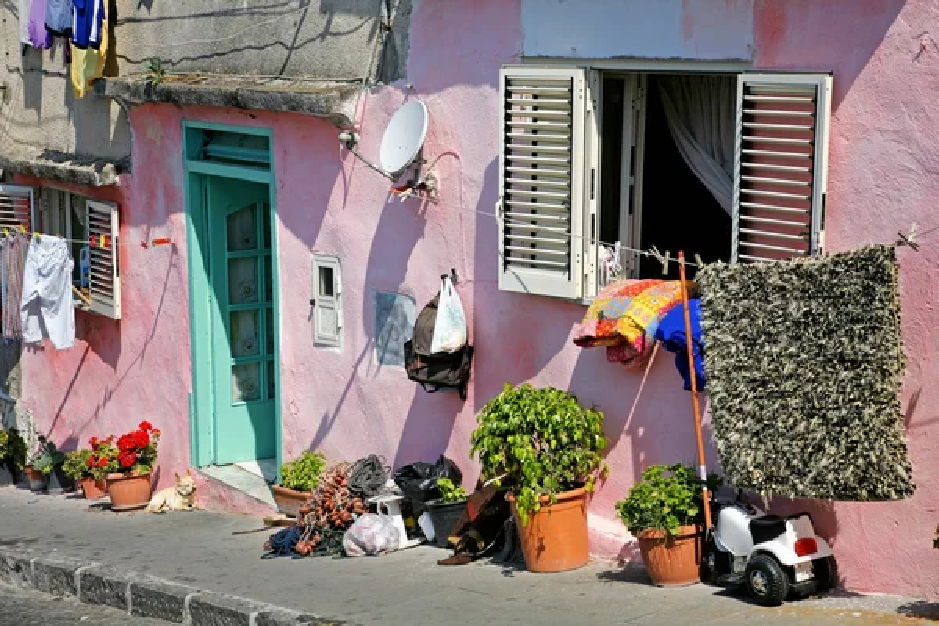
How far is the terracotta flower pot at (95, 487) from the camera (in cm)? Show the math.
Opposite edges: (81, 488), (106, 488)
Actual size ≈ 22.0 cm
Size in pixels = 106 - 81 = 25 px
Focal length ≈ 1590 px
Depth = focal length * actual size / size in pixels = 1590 * 22.0 / 25 = 1399.2 cm
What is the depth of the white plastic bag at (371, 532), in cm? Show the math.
Opposite edges: (342, 539), (400, 539)
Actual size ≈ 37.7 cm
Size in pixels = 400 - 342 = 58 px
Depth = focal length * actual size / size in pixels = 1590 * 37.7 / 58 = 1033.5 cm
